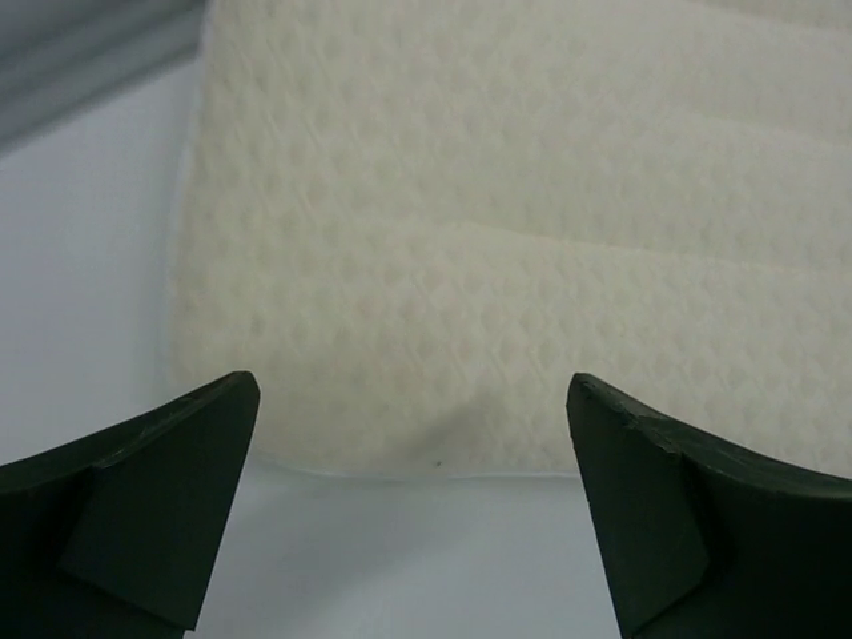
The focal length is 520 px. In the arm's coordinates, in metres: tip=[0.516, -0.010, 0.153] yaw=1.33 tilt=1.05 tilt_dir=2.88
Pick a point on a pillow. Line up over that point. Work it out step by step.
Pillow: pixel (454, 205)
Where the gripper would land: (408, 390)
Offset right in the image ≈ 0.019 m
Offset up in the image ≈ 0.075 m
Image right, in the arm's axes = (cos(yaw), sin(yaw)) = (cos(1.33), sin(1.33)) = (0.238, 0.971)
Image up, in the arm's axes = (-sin(yaw), cos(yaw)) = (-0.971, 0.238)
Move = offset right · image right + offset up · image up = 0.019 · (0.238, 0.971) + 0.075 · (-0.971, 0.238) = (-0.068, 0.036) m
New position = tip + move = (0.516, -0.010) + (-0.068, 0.036) = (0.448, 0.026) m
Distance to move = √((-0.068)² + 0.036²) = 0.077 m
Already lined up (within 0.02 m)? 0.077 ≥ 0.02, so no
